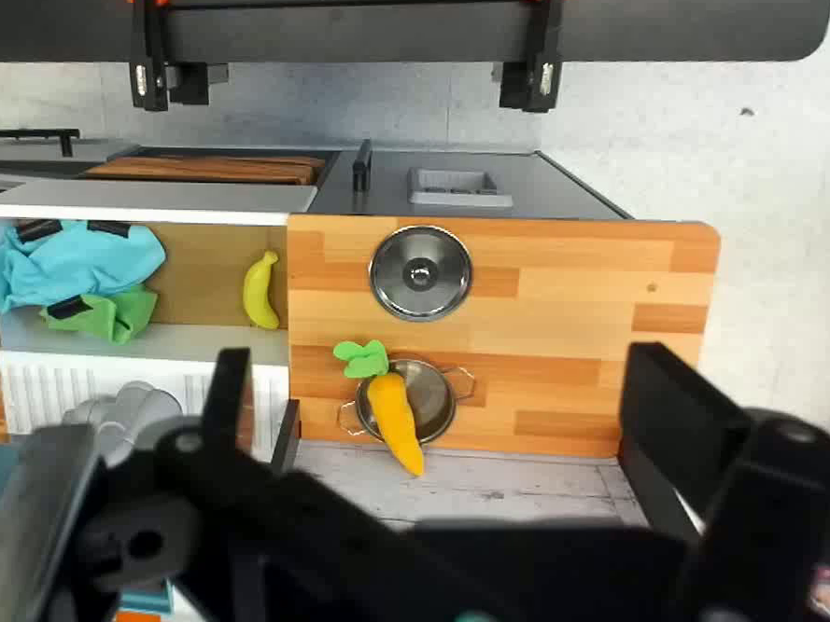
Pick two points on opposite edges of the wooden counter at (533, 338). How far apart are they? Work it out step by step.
Real size ≈ 39.3 cm
Edges: (288, 334), (703, 341)
Size in pixels = √((703 - 288)² + (341 - 334)²) = 415 px
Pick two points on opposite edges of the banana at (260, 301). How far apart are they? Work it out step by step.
Real size ≈ 8.1 cm
Edges: (260, 257), (261, 327)
Size in pixels = √((261 - 260)² + (327 - 257)²) = 70 px
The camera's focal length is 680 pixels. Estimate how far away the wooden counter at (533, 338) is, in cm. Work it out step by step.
Distance = focal length × real size / size in pixels = 680 × 39.3 / 415 = 64.4 cm
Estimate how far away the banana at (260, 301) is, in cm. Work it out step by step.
Distance = focal length × real size / size in pixels = 680 × 8.1 / 70 = 78.7 cm
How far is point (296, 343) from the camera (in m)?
0.696
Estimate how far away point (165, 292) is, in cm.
81.0
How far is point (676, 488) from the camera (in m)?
0.137
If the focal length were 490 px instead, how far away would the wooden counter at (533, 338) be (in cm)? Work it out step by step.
Distance = focal length × real size / size in pixels = 490 × 39.3 / 415 = 46.4 cm
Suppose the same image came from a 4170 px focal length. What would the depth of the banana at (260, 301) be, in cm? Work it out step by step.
Distance = focal length × real size / size in pixels = 4170 × 8.1 / 70 = 482.5 cm
